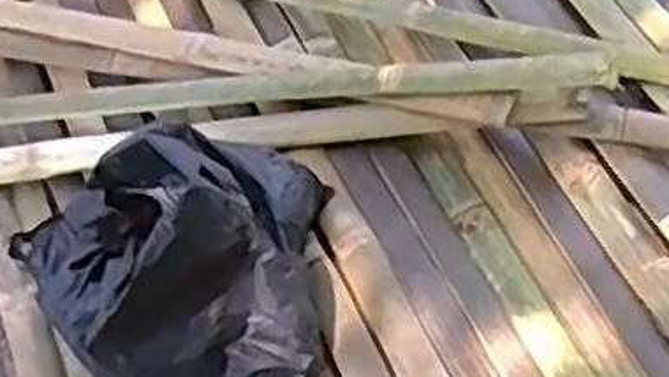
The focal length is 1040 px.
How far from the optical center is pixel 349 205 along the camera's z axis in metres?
0.726

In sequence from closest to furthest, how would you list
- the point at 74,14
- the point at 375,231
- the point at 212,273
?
1. the point at 212,273
2. the point at 375,231
3. the point at 74,14

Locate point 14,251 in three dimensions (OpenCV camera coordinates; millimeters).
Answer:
(-232, 45, 757)

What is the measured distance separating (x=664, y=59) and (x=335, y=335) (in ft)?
1.052

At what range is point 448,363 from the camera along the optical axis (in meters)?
0.646

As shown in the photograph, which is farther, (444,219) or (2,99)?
(2,99)

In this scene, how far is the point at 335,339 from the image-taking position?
2.197ft

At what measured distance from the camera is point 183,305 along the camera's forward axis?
64.3 cm

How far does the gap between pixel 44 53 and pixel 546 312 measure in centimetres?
47.7

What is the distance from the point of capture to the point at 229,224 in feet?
2.053

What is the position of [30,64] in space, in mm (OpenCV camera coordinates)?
(-255, -104, 879)

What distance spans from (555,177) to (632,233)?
70 mm

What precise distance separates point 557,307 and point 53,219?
0.377 meters

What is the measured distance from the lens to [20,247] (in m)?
0.758

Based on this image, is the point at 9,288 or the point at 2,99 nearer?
the point at 9,288

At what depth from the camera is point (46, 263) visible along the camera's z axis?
75.9 centimetres

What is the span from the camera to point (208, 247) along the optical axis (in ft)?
2.058

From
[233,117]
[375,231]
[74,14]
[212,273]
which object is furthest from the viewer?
[74,14]

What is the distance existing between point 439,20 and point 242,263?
0.937 ft

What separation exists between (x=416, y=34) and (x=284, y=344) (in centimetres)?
29.8

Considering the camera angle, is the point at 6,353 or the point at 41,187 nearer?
the point at 6,353

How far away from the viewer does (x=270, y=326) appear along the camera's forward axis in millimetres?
650

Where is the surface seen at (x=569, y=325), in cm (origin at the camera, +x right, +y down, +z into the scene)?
(15.1, 8.8, 66.3)
